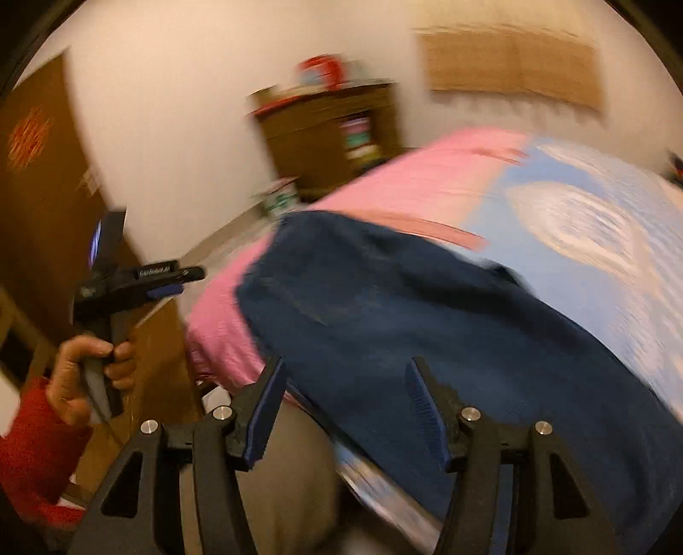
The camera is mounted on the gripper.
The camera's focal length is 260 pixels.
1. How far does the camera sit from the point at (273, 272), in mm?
Roughly 339 mm from the viewpoint.
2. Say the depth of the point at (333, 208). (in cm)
That's 48.3 cm.
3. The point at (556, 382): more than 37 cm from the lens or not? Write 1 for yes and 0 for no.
0
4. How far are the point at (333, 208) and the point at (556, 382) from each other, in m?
I'd say 0.449 m.
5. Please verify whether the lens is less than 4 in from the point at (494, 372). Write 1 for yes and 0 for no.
0
